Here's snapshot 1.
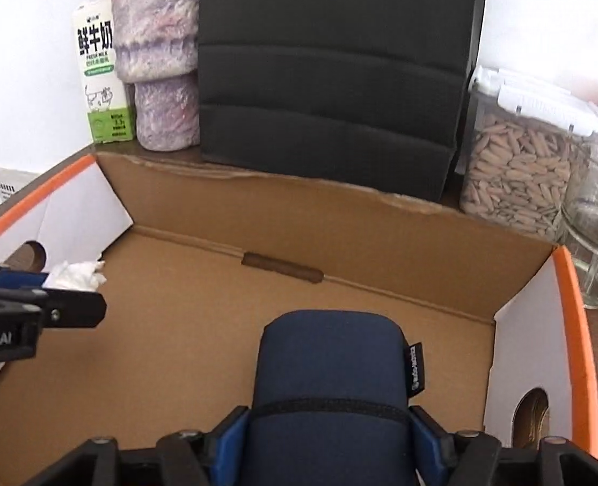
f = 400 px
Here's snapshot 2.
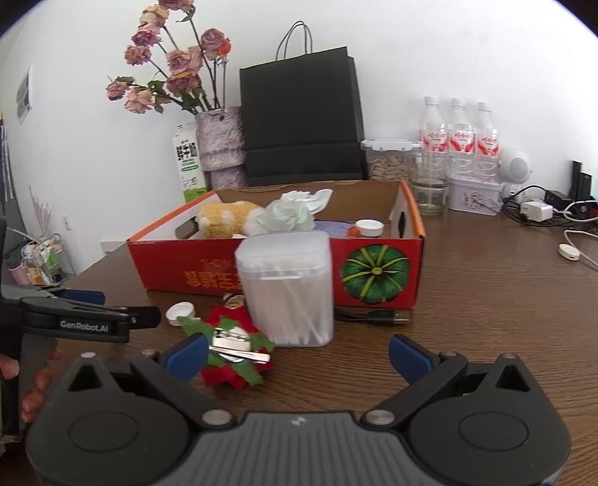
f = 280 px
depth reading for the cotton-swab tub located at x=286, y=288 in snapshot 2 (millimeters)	188
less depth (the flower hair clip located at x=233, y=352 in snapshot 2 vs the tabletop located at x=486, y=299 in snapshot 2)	flower hair clip
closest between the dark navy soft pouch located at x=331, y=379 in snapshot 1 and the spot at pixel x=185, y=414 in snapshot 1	dark navy soft pouch located at x=331, y=379 in snapshot 1
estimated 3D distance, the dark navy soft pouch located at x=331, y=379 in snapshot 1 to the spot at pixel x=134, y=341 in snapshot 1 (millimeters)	146
